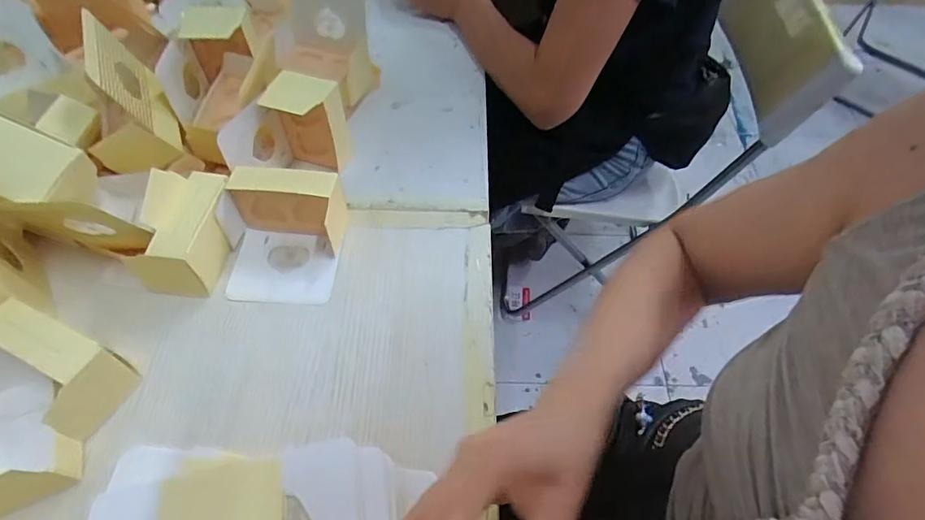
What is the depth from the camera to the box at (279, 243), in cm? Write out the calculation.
Edges: (286, 168), (286, 303)
Real size across the line of sight ≈ 12.5 cm
Size in the image = 303 − 168 = 135 px
Focal length ≈ 500 px
Distance from the camera = focal length × real size ÷ size in the image = 500 × 12.5 ÷ 135 = 46.3 cm
